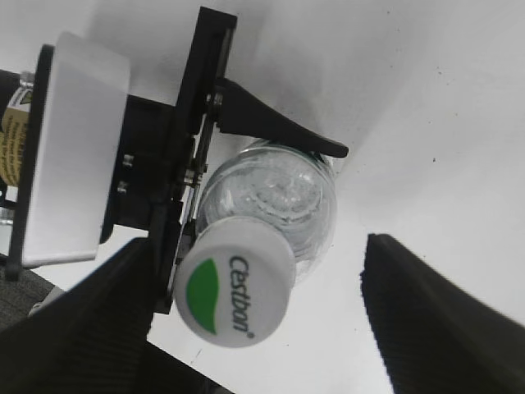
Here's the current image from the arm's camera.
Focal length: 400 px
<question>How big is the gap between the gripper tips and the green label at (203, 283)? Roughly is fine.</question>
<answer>~1 inch</answer>
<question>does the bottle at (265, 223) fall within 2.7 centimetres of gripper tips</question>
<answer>yes</answer>
